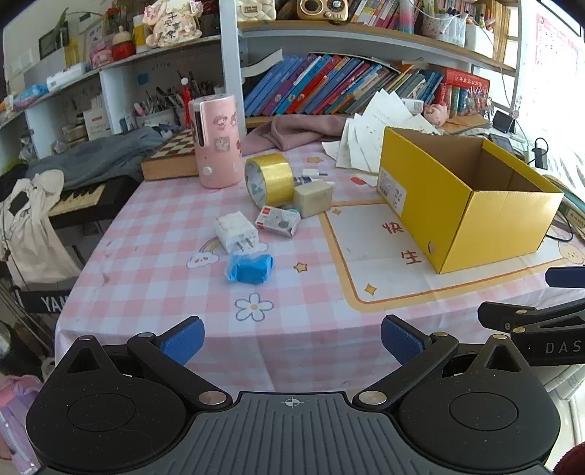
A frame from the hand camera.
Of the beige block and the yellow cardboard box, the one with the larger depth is the beige block.
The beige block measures 2.4 inches across.
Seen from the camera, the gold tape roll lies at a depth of 13.9 inches.
